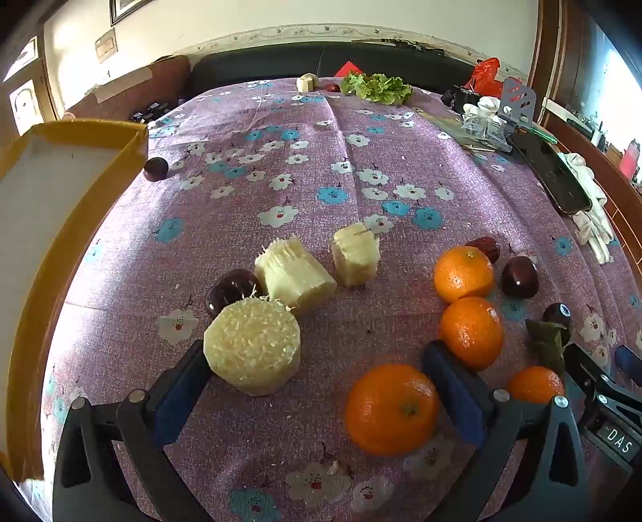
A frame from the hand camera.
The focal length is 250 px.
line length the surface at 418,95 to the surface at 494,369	505 millimetres
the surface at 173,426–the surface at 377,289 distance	118 millimetres
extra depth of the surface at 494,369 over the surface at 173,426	37 millimetres
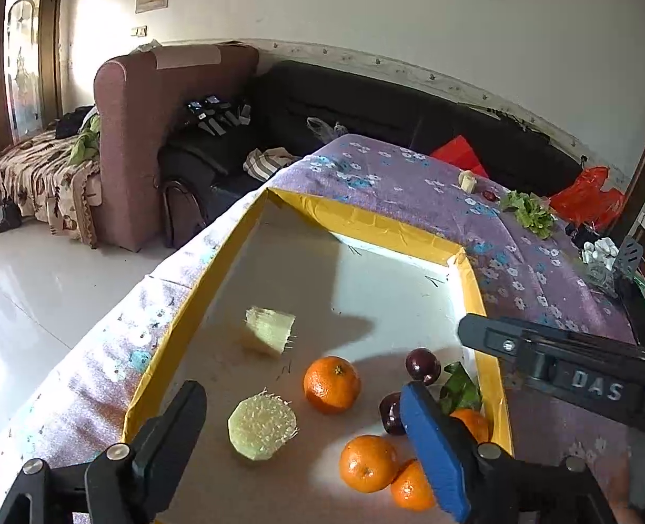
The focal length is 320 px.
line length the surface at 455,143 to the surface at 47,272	1924 millimetres
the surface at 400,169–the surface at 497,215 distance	212 millimetres
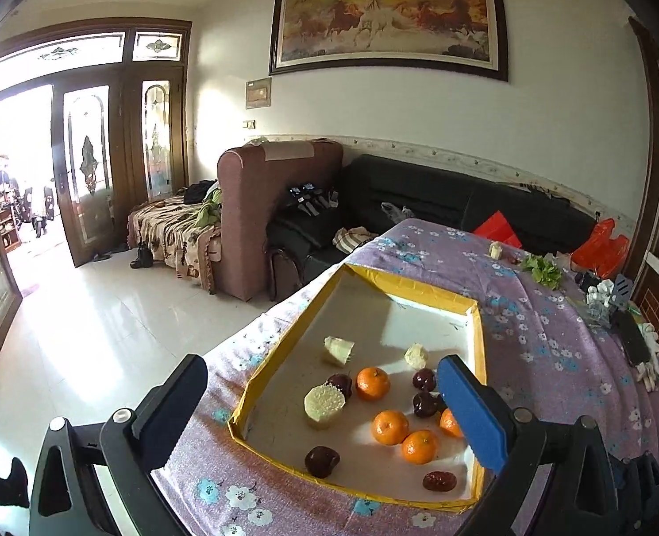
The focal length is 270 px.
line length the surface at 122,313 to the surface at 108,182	1640 millimetres
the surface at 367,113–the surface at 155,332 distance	2031 millimetres
